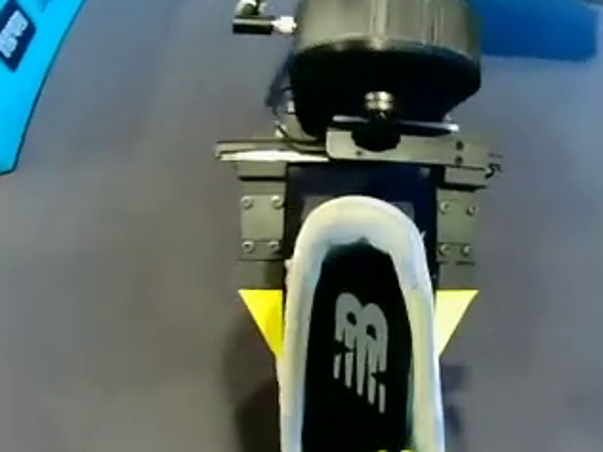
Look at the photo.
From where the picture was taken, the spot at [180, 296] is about 25.3 cm away.
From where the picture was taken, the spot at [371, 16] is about 11.3 cm away.
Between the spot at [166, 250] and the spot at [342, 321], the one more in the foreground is the spot at [342, 321].
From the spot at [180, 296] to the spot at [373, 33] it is 20.0 cm.
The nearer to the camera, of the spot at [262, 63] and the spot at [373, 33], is the spot at [373, 33].
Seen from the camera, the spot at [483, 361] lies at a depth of 22.0 cm.
